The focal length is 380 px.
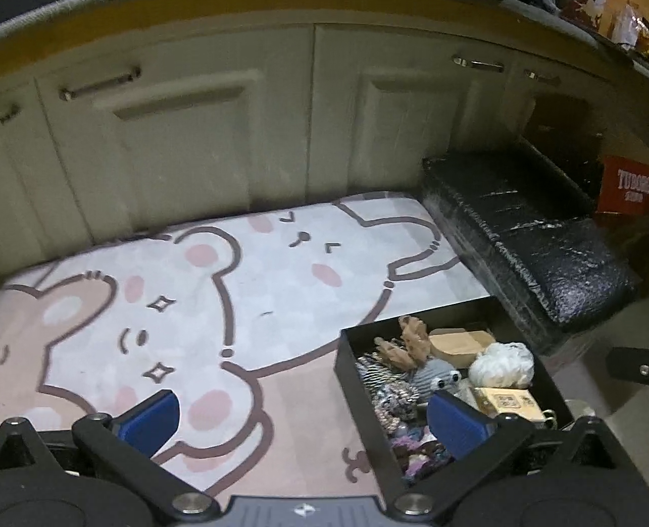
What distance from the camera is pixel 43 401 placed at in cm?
31.7

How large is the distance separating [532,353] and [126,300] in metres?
0.481

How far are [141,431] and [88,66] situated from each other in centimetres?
40.9

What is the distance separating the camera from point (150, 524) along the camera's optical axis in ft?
0.148

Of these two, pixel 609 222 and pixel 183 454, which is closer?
pixel 183 454

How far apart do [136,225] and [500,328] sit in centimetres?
51.3

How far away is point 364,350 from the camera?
1.258 feet

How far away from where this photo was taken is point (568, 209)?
0.515 metres

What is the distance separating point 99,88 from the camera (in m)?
0.344

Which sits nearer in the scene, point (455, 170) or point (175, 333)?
point (175, 333)

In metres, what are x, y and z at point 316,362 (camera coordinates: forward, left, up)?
(0.402, 0.008, -0.107)

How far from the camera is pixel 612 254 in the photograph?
45.8cm

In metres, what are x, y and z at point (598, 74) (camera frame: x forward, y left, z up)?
(0.540, -0.557, 0.396)

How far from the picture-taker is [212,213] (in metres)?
0.553

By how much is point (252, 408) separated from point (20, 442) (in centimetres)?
30.9

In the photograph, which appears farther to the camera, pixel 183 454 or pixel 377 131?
pixel 377 131

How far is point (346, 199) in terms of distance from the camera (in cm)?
61.1

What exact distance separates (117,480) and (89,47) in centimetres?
42.2

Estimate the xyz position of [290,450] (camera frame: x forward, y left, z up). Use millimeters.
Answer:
(327, 32, -176)

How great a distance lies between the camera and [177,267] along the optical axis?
1.553 feet

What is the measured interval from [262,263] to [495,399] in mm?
329
